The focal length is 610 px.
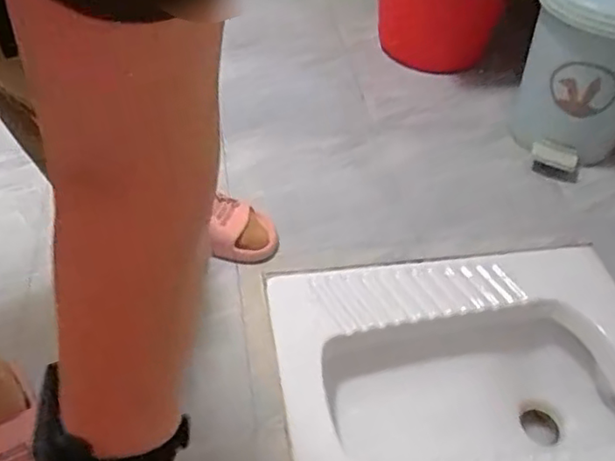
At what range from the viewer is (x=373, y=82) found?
137.8cm

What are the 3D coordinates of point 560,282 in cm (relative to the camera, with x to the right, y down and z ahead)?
(41.8, 8.6, 99.1)

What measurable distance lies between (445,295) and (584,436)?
0.32 metres

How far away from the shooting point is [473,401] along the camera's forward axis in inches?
31.38

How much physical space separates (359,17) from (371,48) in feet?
0.30

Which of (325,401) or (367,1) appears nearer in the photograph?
(325,401)

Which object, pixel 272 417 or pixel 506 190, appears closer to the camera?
pixel 272 417

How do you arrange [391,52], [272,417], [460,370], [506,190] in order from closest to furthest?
[272,417], [460,370], [506,190], [391,52]

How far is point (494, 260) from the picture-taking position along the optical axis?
0.98 metres

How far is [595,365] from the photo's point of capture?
907mm

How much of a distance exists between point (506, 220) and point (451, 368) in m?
0.42

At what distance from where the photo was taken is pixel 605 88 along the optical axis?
993 mm

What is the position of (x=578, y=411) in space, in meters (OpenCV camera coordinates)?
(0.430, 0.288, 0.939)

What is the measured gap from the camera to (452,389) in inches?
32.13

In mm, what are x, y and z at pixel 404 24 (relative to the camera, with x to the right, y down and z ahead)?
(209, -436, 1325)

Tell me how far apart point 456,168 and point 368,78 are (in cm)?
28.7

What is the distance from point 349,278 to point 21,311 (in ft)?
1.81

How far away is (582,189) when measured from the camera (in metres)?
1.36

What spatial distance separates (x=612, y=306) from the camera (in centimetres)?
91.0

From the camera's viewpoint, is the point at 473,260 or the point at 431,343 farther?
the point at 473,260

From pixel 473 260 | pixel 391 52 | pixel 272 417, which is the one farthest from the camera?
pixel 391 52

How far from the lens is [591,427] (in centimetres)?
91.9

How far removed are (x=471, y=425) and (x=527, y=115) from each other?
0.65m
